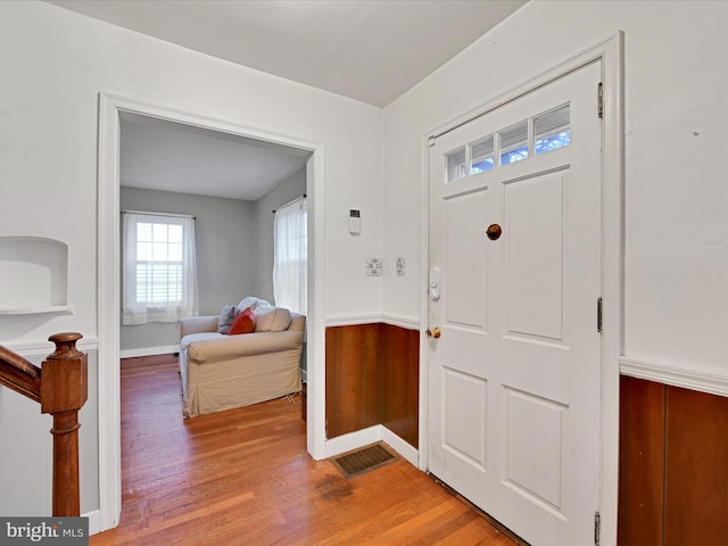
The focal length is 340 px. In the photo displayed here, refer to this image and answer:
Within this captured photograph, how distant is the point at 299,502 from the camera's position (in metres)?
1.81

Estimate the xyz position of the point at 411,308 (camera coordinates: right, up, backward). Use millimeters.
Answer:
(312, -236, -2213)

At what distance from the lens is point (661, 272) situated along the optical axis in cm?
113

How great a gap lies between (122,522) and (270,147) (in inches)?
85.7

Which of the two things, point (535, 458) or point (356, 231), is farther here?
point (356, 231)

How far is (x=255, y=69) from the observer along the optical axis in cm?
201

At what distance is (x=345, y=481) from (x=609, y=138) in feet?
7.05

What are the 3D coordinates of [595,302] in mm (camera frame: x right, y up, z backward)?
(886, -111, -1284)

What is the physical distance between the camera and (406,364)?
225 cm

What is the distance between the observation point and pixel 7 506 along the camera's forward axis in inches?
57.9

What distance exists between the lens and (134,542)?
1537mm

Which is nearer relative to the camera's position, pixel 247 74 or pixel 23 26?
pixel 23 26

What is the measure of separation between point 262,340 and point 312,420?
45.6 inches

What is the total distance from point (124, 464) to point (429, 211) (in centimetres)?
252

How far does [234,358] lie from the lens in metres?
3.08

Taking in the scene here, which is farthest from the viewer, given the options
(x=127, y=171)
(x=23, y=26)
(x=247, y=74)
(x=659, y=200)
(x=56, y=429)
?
(x=127, y=171)

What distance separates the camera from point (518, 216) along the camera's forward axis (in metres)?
1.55

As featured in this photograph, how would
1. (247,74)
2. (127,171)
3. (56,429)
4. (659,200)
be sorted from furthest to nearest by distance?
(127,171), (247,74), (659,200), (56,429)

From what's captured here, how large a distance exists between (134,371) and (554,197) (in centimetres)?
486

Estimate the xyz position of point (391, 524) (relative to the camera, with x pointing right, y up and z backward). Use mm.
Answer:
(137, -1239, -1648)

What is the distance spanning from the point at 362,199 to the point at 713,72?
1.75 meters

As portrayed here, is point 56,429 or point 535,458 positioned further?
point 535,458

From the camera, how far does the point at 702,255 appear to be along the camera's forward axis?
1.05m
